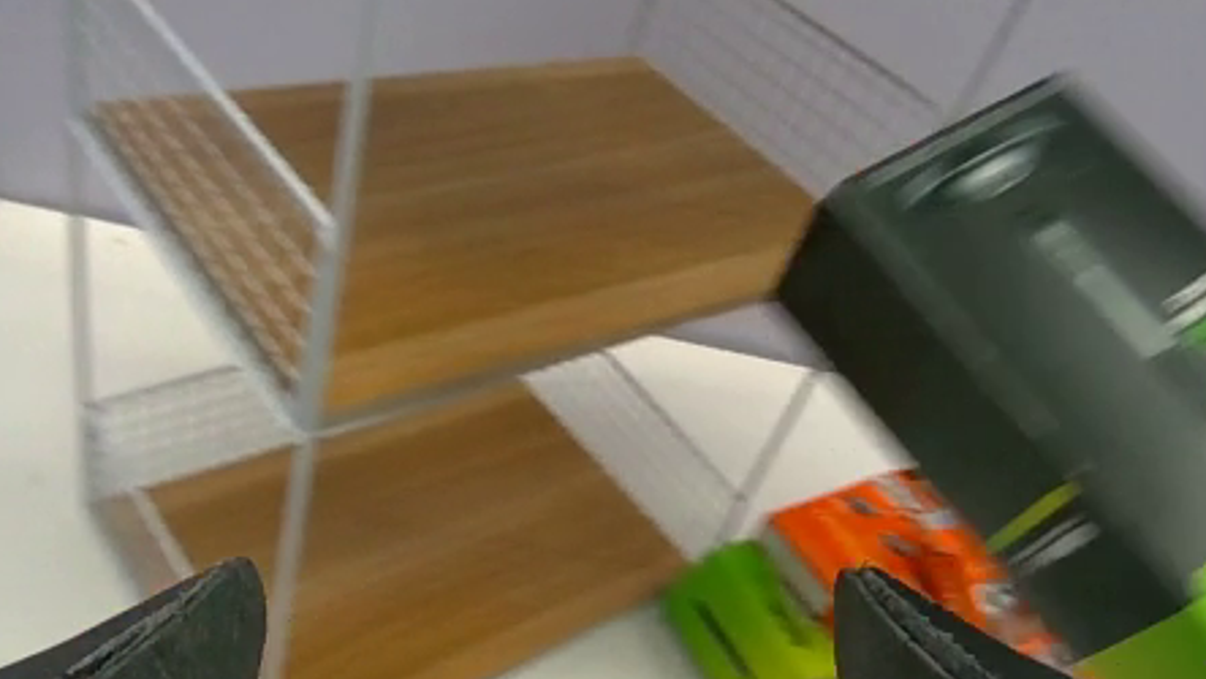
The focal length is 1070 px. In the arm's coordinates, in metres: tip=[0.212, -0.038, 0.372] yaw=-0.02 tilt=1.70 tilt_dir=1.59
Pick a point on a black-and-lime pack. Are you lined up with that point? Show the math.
Black-and-lime pack: at (1117, 392)
Going straight down, the gripper lands: below the picture
Error right in the picture ≈ 0.149 m
Error up in the picture ≈ 0.116 m
Picture right, in the arm's axes = (cos(yaw), sin(yaw)) = (cos(-0.02), sin(-0.02)) = (1.000, -0.020)
Picture up, in the arm's axes = (-sin(yaw), cos(yaw)) = (0.020, 1.000)
Move = error right · picture right + error up · picture up = 0.149 · (1.000, -0.020) + 0.116 · (0.020, 1.000) = (0.151, 0.113) m
Goal = tip + move = (0.212, -0.038) + (0.151, 0.113) = (0.363, 0.075) m
Distance to move = √(0.151² + 0.113²) = 0.189 m
Lined up (within 0.02 m)? 0.189 ≥ 0.02, so no
